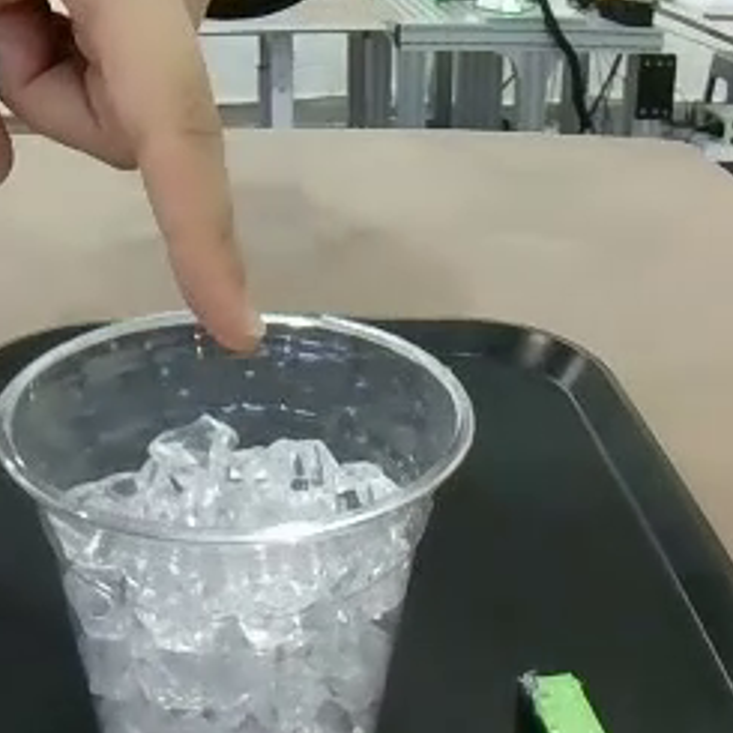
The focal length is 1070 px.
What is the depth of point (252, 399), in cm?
24.2
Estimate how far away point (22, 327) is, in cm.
48.8
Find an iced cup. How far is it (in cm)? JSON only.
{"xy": [231, 569], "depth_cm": 18.5}
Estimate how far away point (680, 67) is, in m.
2.358
